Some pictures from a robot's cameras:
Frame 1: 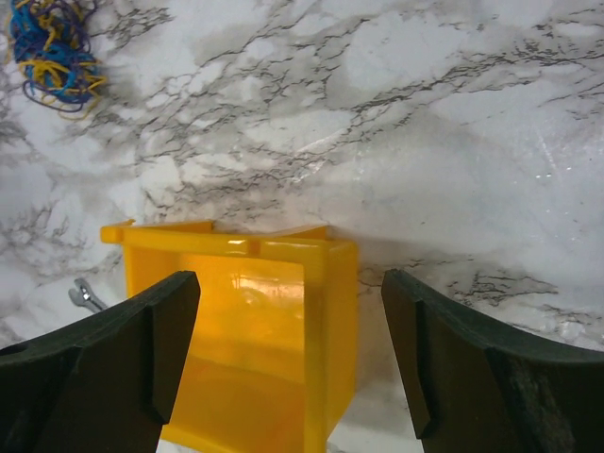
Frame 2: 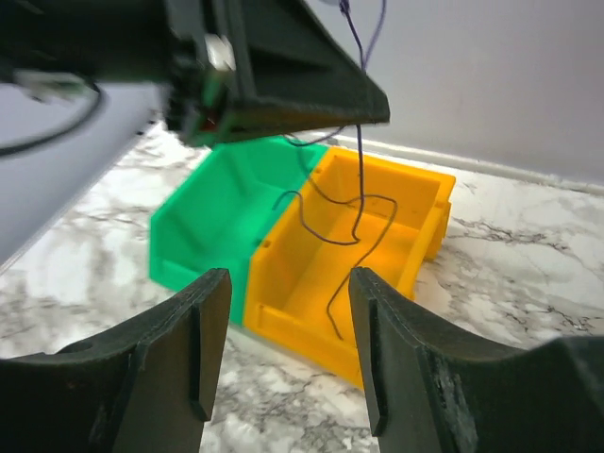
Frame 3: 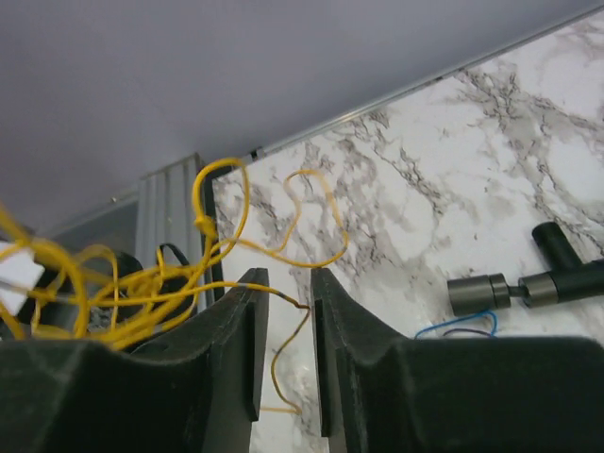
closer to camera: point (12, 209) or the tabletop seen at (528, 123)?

tabletop seen at (528, 123)

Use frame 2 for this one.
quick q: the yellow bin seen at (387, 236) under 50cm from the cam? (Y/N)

Y

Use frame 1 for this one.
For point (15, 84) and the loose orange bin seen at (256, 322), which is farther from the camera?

point (15, 84)

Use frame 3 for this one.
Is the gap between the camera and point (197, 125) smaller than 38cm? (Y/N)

N

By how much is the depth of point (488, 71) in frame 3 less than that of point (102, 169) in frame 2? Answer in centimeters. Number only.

12.8

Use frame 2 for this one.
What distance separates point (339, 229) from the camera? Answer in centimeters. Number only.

39.1

